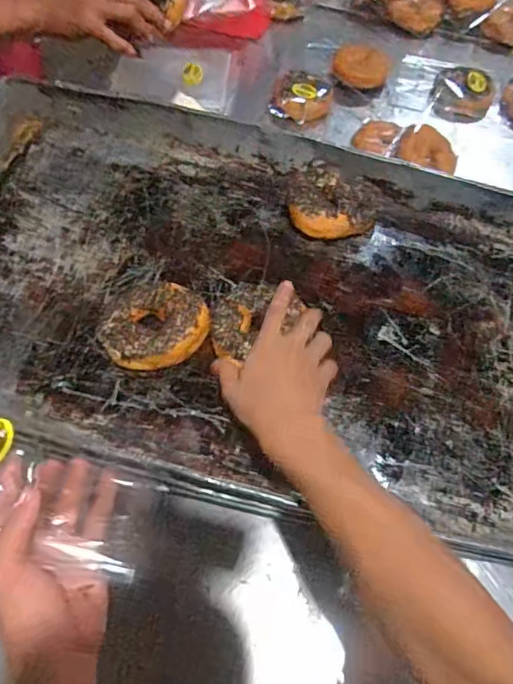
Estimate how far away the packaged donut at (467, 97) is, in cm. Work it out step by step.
Opposite edges: (431, 94), (495, 94)
Actual size ≈ 10.7 cm
Apparent size = 495 - 431 = 64 px
Focal length ≈ 520 px
Distance = focal length · actual size / apparent size = 520 · 10.7 / 64 = 86.9 cm
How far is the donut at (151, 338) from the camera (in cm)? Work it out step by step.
Opposite edges: (97, 327), (209, 327)
Actual size ≈ 11.0 cm
Apparent size = 209 - 97 = 112 px
Distance = focal length · actual size / apparent size = 520 · 11.0 / 112 = 51.1 cm
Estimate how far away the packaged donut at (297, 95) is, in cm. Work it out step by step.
Opposite edges: (274, 88), (330, 109)
Actual size ≈ 9.7 cm
Apparent size = √((330 - 274)² + (109 - 88)²) = 60 px
Distance = focal length · actual size / apparent size = 520 · 9.7 / 60 = 84.1 cm
